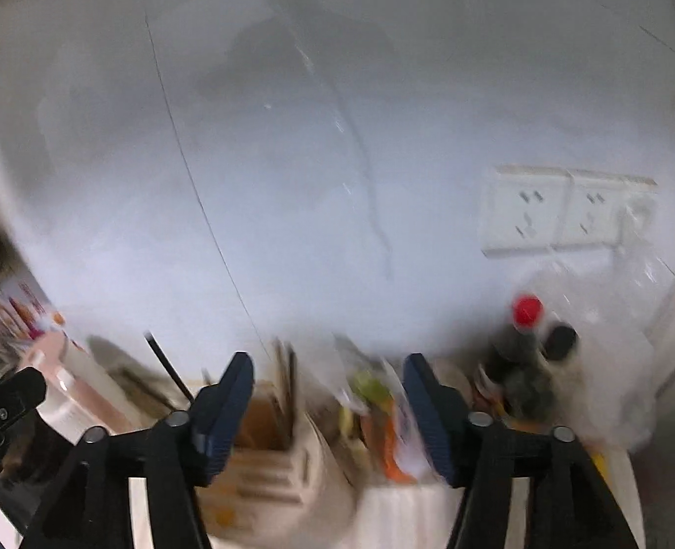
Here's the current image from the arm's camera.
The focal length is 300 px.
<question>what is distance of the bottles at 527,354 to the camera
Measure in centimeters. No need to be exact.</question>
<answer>27cm</answer>
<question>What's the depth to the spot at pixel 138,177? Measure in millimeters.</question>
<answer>247mm</answer>
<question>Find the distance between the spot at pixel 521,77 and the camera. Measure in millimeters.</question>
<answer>184mm</answer>
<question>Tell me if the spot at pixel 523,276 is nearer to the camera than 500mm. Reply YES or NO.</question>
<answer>YES</answer>
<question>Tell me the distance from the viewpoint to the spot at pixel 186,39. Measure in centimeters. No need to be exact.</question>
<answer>17cm</answer>
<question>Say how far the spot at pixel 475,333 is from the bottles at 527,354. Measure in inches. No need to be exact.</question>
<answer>4in</answer>
